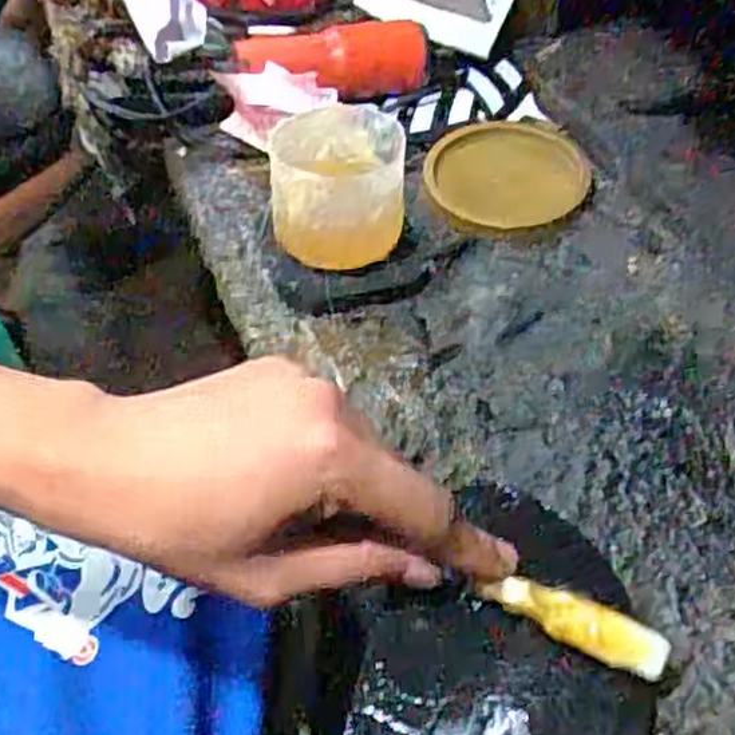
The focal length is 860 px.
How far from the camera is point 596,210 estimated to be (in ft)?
1.602

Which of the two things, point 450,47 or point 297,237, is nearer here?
point 297,237

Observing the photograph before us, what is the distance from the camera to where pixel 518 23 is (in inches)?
21.71

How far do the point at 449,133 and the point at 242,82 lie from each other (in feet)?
0.423

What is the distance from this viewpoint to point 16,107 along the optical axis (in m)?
0.877

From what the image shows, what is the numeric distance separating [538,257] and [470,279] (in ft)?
0.132

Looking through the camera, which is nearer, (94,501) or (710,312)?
(94,501)

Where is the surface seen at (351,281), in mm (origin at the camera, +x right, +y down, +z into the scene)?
(-8, -45, 450)

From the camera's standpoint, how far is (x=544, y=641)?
30.4 centimetres

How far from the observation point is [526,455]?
1.249ft

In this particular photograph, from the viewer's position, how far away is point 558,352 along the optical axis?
0.425 metres

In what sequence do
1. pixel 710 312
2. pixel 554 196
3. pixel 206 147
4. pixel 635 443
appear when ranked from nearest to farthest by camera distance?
pixel 635 443 < pixel 710 312 < pixel 554 196 < pixel 206 147

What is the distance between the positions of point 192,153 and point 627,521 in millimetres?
361

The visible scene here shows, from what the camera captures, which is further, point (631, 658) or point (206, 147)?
point (206, 147)

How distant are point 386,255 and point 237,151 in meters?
0.156

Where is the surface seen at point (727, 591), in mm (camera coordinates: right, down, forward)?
(140, 87, 336)

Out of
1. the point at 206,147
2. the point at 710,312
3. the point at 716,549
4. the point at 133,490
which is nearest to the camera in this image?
the point at 133,490

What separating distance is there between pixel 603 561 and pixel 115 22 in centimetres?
44.4

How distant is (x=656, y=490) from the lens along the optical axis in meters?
0.367

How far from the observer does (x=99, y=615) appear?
1.360 ft

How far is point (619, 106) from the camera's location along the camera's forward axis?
1.726 feet

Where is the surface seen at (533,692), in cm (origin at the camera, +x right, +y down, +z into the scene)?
(5.7, 11.2, 29.8)

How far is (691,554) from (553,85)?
12.79 inches
